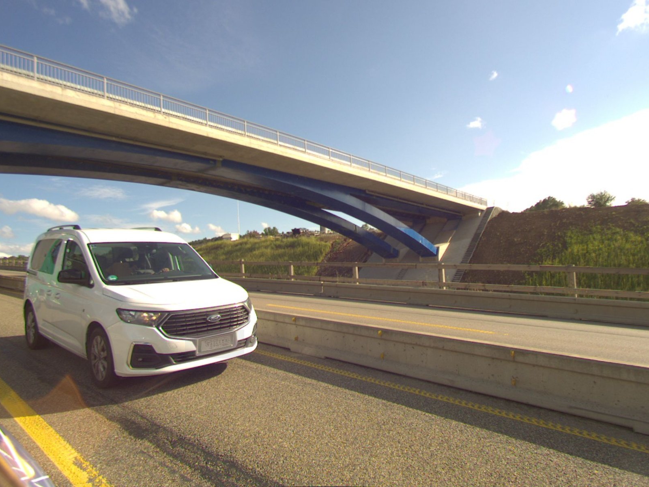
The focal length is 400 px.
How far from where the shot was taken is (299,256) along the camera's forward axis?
62195 mm

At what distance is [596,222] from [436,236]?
17020 mm

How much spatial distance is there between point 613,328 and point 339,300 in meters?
7.75

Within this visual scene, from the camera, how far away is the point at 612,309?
29.4 ft

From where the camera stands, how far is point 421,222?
55749 millimetres

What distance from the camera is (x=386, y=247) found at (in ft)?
155

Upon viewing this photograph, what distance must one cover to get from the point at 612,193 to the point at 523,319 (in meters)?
72.2

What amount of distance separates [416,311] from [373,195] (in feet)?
87.2

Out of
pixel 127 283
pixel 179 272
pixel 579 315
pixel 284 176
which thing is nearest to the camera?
pixel 127 283

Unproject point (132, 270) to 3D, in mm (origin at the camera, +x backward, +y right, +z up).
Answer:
(-6611, -3123, -416)

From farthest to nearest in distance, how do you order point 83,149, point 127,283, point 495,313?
1. point 83,149
2. point 495,313
3. point 127,283

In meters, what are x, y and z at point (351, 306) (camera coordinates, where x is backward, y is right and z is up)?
(-11.83, 0.80, -1.77)

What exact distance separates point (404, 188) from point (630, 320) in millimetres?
27969

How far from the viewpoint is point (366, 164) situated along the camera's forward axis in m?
32.0

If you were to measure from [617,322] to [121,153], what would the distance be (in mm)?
20931

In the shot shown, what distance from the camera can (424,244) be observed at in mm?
43651

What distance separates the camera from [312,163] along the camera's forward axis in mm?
26835

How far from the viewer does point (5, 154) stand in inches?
814

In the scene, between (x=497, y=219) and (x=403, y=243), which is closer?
(x=403, y=243)

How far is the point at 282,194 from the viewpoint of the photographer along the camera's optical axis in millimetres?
34271

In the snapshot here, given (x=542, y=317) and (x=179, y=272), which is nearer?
(x=179, y=272)

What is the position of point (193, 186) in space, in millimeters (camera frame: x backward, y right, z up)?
(-28958, -9315, 3976)

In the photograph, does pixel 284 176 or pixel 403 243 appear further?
pixel 403 243
